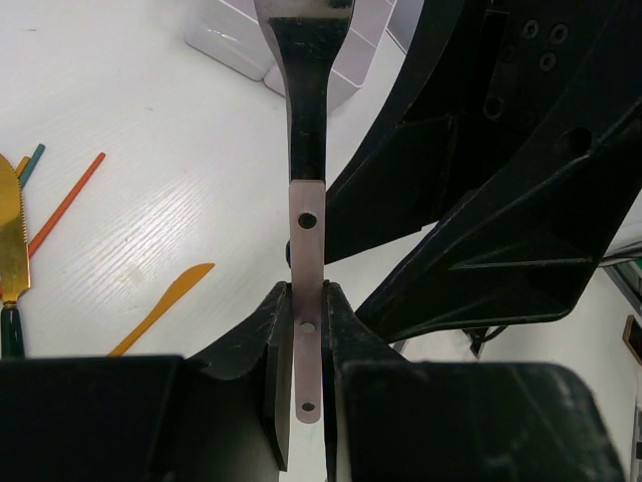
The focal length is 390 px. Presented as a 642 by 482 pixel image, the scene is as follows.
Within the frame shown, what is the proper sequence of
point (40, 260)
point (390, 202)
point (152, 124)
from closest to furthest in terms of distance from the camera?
point (390, 202) → point (40, 260) → point (152, 124)

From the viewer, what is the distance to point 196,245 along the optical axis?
0.350 metres

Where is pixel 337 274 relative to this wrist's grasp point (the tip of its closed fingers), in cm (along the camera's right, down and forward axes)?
(2.1, 1.4, 27.8)

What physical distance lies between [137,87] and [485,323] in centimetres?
37.1

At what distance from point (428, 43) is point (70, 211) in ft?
0.951

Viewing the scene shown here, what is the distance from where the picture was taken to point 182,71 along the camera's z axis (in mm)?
397

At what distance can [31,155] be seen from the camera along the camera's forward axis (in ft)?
0.981

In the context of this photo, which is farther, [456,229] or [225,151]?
[225,151]

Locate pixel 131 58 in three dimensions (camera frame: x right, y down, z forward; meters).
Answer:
(-0.183, -0.179, 0.370)

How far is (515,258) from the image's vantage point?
12.3 centimetres

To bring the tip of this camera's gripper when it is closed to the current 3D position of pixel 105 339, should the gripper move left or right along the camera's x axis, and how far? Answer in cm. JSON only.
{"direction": "left", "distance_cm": 15.6}

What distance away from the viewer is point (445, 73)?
13.5cm

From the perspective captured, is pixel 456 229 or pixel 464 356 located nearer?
pixel 456 229

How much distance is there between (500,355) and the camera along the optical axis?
538 mm

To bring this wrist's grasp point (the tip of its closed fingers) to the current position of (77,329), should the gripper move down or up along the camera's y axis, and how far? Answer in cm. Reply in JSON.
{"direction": "down", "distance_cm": 4.4}

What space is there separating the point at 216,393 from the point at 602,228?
0.400 ft

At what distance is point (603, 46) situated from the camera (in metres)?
0.095

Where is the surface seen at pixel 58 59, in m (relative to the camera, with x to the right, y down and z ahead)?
(-0.227, -0.160, 0.332)

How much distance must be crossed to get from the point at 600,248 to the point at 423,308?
0.189 ft

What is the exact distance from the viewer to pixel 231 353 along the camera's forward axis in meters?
0.080

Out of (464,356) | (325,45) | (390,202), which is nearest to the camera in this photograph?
(325,45)

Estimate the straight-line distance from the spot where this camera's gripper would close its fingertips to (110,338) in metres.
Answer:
0.215

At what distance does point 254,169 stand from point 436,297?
32.3cm

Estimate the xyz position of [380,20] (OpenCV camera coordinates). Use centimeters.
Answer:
(6.5, -25.8, 44.5)

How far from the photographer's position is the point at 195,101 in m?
0.395

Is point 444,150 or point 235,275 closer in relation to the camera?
point 444,150
